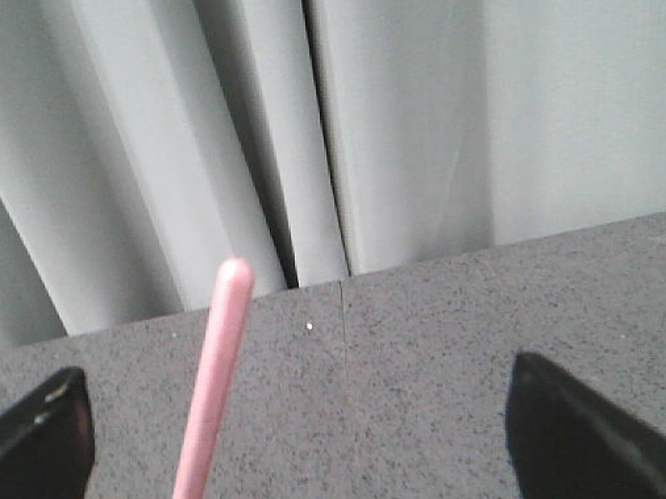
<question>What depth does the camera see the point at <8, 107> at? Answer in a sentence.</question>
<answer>That's 43.7 cm.</answer>
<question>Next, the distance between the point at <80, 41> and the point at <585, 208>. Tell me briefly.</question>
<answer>39.5 cm</answer>
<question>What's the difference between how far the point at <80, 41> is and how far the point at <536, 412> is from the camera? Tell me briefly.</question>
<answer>Close to 34.4 cm.</answer>
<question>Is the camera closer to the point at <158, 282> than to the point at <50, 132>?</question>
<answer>no</answer>
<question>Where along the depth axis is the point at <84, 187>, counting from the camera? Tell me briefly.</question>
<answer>About 49.5 cm from the camera.</answer>
